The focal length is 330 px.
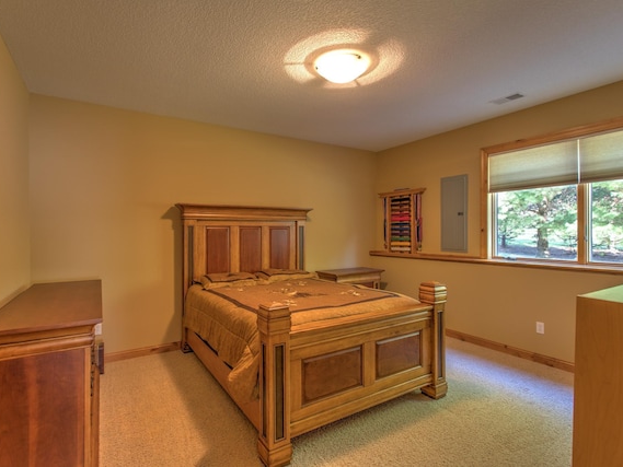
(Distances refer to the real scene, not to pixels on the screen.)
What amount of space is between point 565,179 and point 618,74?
902mm

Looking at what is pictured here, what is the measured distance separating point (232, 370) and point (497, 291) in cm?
297

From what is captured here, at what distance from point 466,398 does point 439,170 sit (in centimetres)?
271

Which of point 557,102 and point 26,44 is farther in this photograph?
point 557,102

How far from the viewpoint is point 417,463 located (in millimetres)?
1851

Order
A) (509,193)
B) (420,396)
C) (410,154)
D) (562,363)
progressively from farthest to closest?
(410,154)
(509,193)
(562,363)
(420,396)

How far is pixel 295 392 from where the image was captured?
1.89m

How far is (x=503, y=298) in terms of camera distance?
11.8 feet

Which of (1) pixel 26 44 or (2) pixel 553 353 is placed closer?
(1) pixel 26 44

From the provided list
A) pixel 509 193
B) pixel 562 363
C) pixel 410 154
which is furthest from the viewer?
pixel 410 154

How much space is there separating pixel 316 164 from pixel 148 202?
7.40ft

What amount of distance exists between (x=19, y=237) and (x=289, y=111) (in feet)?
8.43

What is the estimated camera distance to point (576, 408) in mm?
961

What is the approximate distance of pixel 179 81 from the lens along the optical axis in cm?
265

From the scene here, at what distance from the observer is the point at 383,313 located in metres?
2.28

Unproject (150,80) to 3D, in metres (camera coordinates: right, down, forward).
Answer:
(-1.32, -1.25, 2.63)

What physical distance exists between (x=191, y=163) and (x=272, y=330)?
8.27ft

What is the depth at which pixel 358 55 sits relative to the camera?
228 cm

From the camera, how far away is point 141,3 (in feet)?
5.78

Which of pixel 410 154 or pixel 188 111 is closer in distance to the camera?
pixel 188 111

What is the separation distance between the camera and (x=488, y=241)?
12.4 feet

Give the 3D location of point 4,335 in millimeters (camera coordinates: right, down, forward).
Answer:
(-1329, 441, 1367)

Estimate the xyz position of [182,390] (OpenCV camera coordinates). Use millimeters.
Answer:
(-1046, 1271, 2602)
